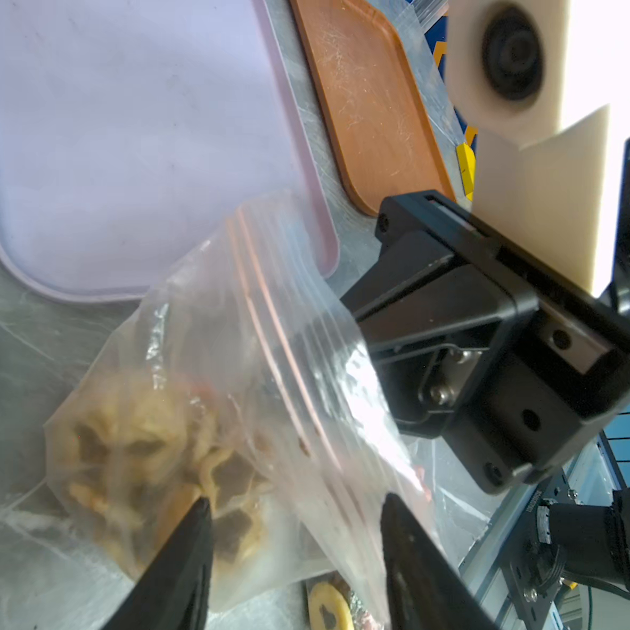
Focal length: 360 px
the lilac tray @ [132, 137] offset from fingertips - left 10.2 centimetres; up 7.9 centimetres; forward 17.6 centimetres
